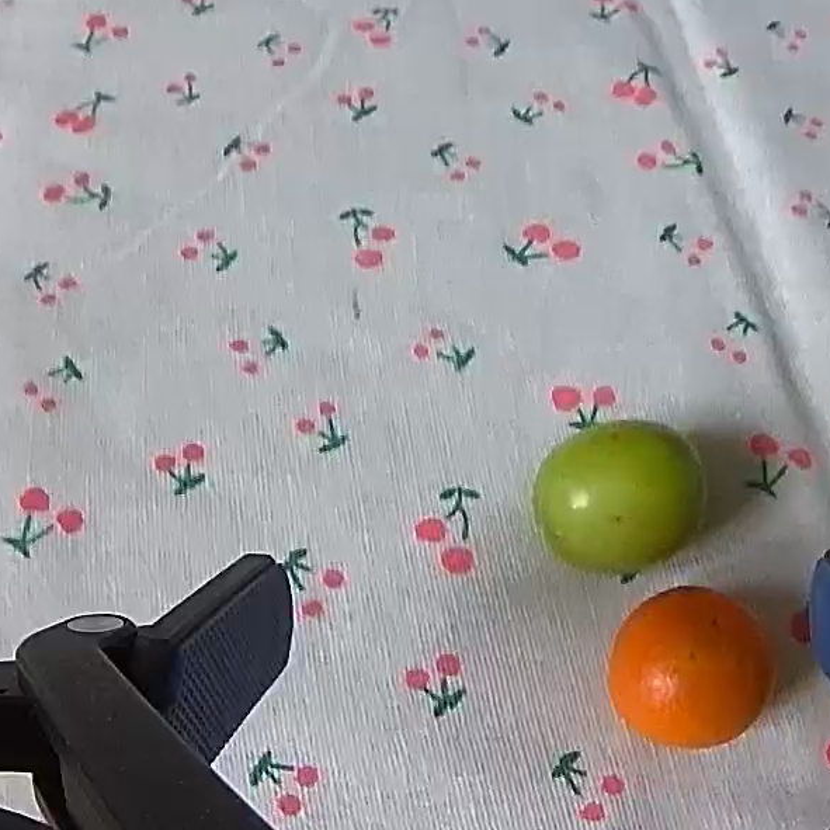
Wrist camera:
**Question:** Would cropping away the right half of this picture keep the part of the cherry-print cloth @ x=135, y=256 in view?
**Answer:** Yes.

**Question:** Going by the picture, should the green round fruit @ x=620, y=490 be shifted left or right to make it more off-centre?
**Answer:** Right.

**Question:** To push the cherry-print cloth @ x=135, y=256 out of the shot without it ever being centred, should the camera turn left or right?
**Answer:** Right.

